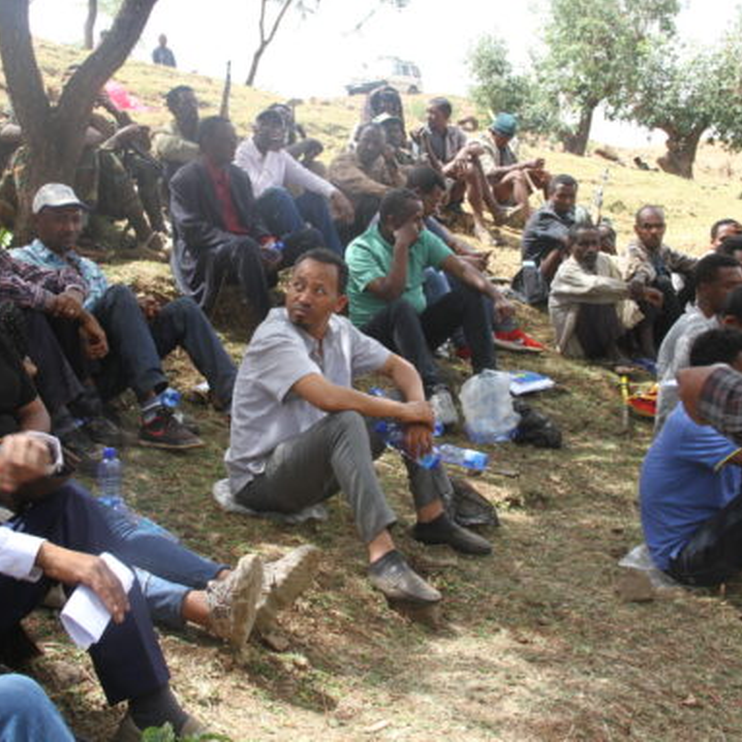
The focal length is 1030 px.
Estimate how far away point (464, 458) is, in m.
5.707
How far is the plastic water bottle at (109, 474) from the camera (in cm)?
480.1
